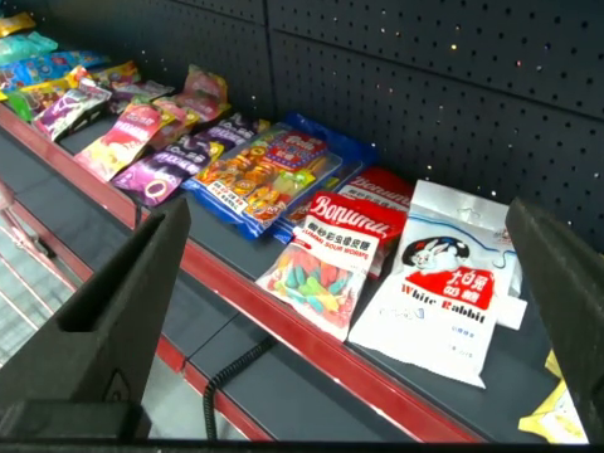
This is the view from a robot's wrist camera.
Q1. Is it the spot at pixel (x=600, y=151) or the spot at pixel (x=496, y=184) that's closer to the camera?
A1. For the spot at pixel (x=600, y=151) versus the spot at pixel (x=496, y=184), closer to the camera is the spot at pixel (x=600, y=151).

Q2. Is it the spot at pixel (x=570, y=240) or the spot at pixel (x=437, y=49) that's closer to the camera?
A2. For the spot at pixel (x=570, y=240) versus the spot at pixel (x=437, y=49), closer to the camera is the spot at pixel (x=570, y=240).

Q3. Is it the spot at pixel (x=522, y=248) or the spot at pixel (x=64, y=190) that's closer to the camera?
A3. For the spot at pixel (x=522, y=248) versus the spot at pixel (x=64, y=190), closer to the camera is the spot at pixel (x=522, y=248).

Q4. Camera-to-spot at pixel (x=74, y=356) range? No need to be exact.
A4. The z-distance from the camera to the spot at pixel (x=74, y=356) is 7 centimetres.

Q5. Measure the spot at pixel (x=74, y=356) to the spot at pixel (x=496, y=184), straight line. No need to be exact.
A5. The distance of the spot at pixel (x=74, y=356) from the spot at pixel (x=496, y=184) is about 56 centimetres.

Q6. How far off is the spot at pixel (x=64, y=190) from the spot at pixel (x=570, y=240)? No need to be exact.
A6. From the spot at pixel (x=570, y=240) to the spot at pixel (x=64, y=190) it is 137 centimetres.

